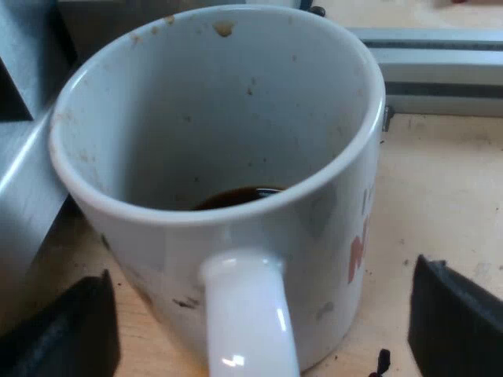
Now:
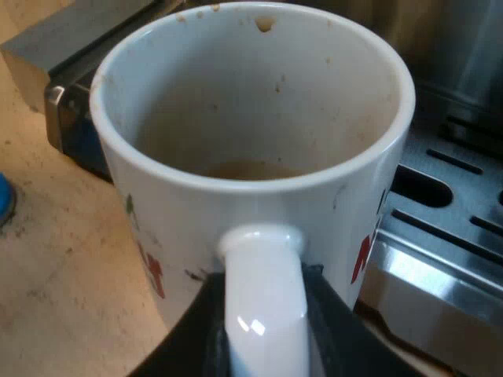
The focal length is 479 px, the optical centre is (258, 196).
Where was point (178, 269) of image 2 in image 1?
moved
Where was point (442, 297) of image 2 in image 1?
out of view
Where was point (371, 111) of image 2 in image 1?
moved
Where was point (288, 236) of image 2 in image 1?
moved
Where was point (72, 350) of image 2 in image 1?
out of view
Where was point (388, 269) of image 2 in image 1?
out of view
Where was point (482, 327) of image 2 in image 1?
out of view
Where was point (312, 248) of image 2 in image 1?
moved
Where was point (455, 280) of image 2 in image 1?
out of view
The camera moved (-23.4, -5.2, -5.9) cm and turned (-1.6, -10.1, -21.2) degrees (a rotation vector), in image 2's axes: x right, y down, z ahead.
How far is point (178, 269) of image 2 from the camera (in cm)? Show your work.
Same point in image 1: it moved, so can't triangulate
Estimated depth ~ 12.3 cm
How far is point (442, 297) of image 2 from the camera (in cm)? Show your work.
Same point in image 1: out of view, so can't triangulate
Estimated depth ~ 21.1 cm
